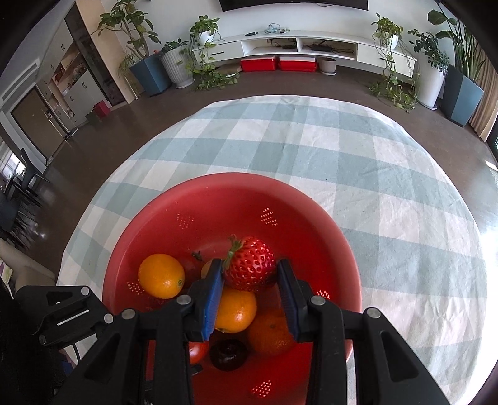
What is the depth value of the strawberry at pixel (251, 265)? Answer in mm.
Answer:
103 mm
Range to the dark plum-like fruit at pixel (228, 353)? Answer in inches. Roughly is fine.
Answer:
4 in
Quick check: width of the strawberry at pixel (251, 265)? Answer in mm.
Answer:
30 mm
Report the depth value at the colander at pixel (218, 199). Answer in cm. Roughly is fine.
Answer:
16 cm
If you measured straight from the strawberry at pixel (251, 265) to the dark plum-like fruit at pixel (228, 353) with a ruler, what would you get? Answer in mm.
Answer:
76 mm
